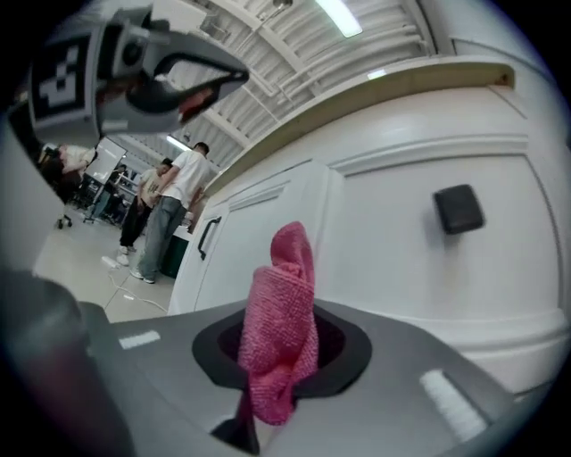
Where along the depth axis is the spot at (252,298), counting from the camera?
=> 74 mm
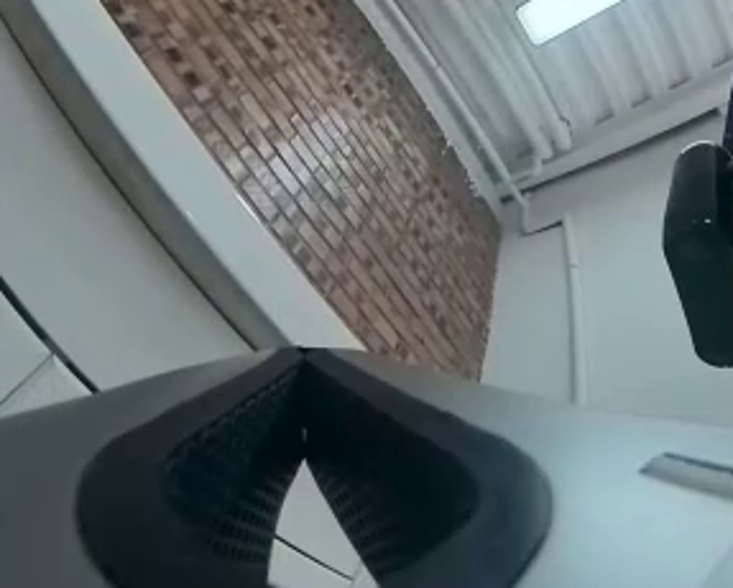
Where along the depth axis is the spot at (593,44), counting from the camera?
=> 1706 mm
